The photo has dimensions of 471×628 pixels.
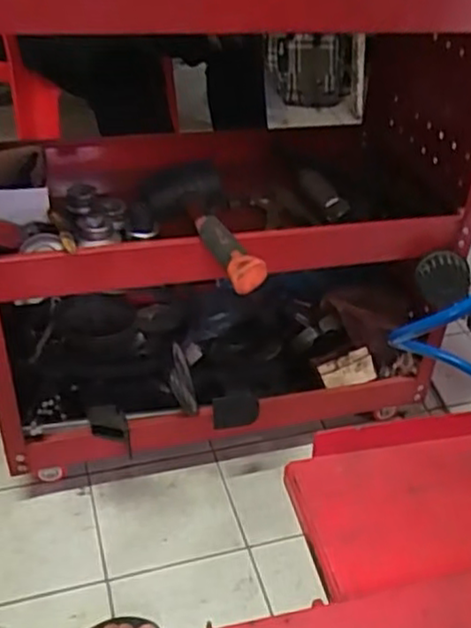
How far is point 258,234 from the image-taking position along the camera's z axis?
2.965ft

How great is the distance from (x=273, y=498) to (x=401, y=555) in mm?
473

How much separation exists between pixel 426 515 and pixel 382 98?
32.93 inches

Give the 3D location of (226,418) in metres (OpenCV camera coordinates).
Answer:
(-0.012, 0.157, 1.035)

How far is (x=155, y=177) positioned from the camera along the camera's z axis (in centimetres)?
100.3

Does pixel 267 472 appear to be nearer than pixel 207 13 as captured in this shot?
No

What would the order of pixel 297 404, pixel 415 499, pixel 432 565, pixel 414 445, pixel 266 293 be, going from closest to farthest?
pixel 432 565 < pixel 415 499 < pixel 414 445 < pixel 297 404 < pixel 266 293

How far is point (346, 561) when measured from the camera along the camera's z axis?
589mm

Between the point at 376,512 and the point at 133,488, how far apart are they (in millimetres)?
526

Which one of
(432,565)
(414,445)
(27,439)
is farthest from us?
(27,439)

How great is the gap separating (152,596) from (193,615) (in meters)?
0.062

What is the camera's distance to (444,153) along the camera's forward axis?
1.026m

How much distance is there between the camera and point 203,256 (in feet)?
2.896

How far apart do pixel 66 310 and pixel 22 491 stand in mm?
321

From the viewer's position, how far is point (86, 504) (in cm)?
103.4

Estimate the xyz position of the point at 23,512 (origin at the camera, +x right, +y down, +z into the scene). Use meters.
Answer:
(-0.312, 0.295, 1.033)

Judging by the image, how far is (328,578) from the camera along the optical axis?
57.6 centimetres

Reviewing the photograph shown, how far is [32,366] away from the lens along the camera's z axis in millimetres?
1129

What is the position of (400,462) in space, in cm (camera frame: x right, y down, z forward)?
(17.0, 15.3, 69.5)

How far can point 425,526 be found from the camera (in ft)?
2.029

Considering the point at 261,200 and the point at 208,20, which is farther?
the point at 261,200

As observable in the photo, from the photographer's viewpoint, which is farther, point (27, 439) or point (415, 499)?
point (27, 439)

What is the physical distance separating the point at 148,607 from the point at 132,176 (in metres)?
0.697
